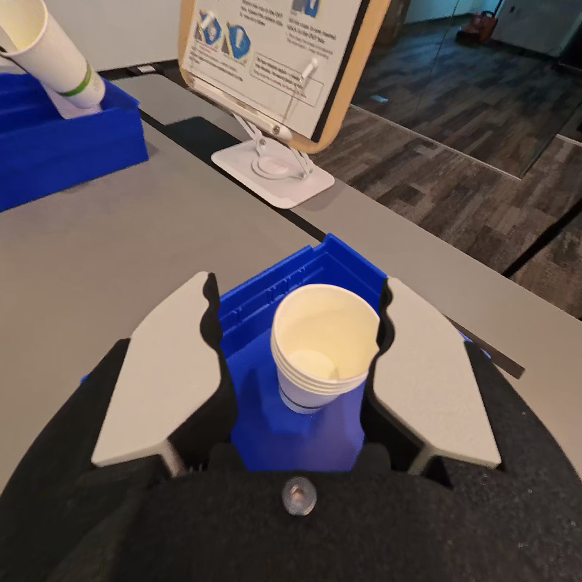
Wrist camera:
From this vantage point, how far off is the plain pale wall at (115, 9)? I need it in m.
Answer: Looks like 2.38 metres.
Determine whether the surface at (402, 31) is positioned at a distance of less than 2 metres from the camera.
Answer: No
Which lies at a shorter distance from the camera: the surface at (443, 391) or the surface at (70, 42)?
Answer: The closer one is the surface at (443, 391).
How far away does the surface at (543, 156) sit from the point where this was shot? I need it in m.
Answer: Approximately 2.48 metres.
